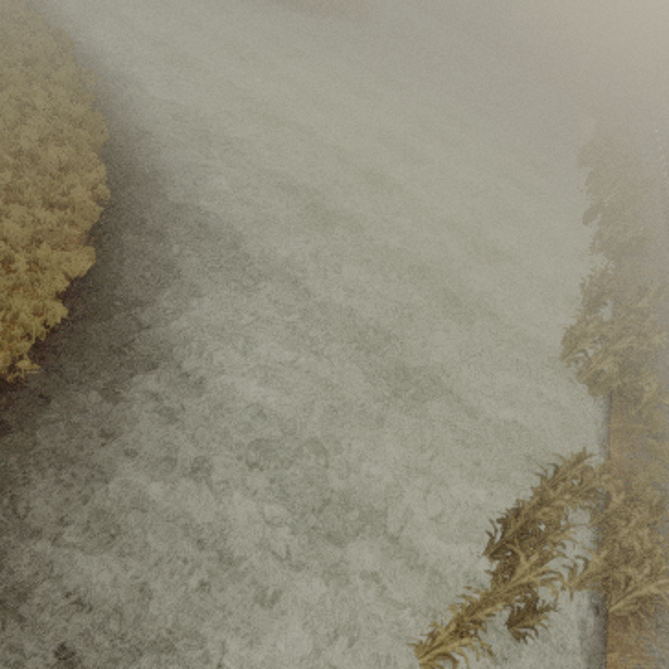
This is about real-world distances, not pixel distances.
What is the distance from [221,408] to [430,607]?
16.8ft

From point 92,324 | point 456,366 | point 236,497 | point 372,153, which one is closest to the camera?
point 236,497

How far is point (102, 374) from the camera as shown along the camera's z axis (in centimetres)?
1073

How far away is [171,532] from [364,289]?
32.9 ft

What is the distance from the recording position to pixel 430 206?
24.8 metres

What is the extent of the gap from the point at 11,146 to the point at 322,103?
1805 cm

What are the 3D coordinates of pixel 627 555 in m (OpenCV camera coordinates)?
(5.44, 4.20, 12.65)

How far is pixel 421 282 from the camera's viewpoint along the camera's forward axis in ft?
64.2

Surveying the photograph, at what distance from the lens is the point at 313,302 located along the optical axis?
15896 mm

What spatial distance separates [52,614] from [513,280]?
19247 millimetres

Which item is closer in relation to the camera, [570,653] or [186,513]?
[186,513]

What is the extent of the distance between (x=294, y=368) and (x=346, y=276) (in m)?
4.89

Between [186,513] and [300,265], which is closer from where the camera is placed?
[186,513]

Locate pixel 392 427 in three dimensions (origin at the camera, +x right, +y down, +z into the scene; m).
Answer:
(1.19, 2.07, 13.84)

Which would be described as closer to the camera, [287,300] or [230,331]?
[230,331]

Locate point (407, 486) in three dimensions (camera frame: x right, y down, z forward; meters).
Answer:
(1.38, 3.10, 12.75)

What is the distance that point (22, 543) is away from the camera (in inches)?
315

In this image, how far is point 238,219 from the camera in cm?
1711

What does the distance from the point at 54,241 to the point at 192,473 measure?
6.11m

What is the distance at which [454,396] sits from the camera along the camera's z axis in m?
15.8

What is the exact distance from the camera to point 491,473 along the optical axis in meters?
14.3

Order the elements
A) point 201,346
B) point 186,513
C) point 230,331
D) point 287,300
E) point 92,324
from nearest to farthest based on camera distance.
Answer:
point 186,513 → point 92,324 → point 201,346 → point 230,331 → point 287,300
